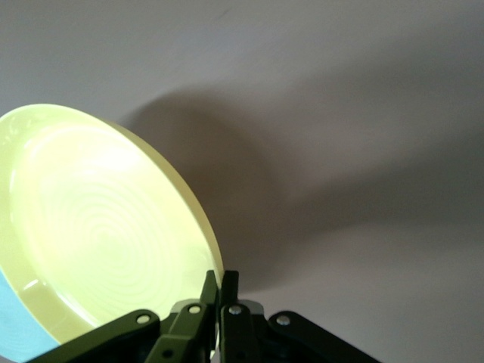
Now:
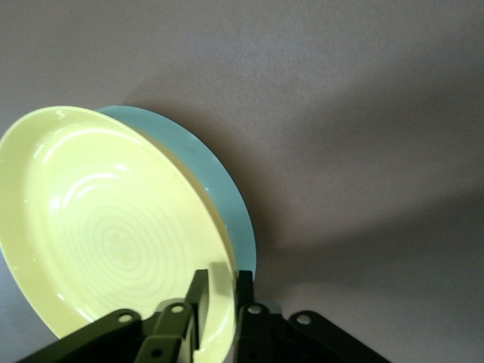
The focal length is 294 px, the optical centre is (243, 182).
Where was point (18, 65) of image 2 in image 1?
out of view
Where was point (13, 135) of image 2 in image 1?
out of view
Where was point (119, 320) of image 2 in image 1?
on the gripper
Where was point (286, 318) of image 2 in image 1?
on the gripper
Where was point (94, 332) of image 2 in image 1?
on the gripper
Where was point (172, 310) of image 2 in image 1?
on the gripper
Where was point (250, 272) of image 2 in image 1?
on the gripper
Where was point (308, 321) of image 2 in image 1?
on the gripper
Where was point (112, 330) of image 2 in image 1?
on the gripper
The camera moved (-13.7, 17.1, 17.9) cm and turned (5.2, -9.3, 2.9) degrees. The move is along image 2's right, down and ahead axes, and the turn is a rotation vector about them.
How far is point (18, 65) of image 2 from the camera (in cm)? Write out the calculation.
Same point in image 1: out of view, so can't triangulate
Depth by eye ≈ 21.1 cm
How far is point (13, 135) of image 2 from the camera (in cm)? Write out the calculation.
Same point in image 1: out of view, so can't triangulate
Depth by eye ≈ 17.6 cm
